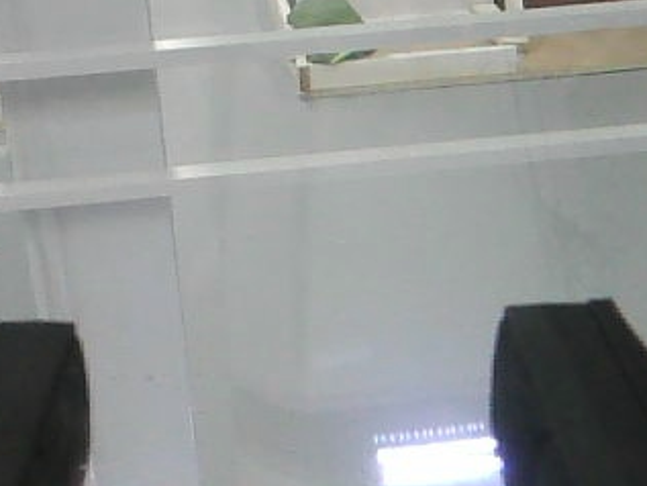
What distance is point (147, 276) from the camera at? Reply in plain English. Its depth is about 50.5 cm.
How far does point (137, 290) lie from the point of view of this shot? Reply in plain English. 50.7 cm.
What is the depth value of point (311, 60)? Reply in plain English. Depth: 49.6 cm.
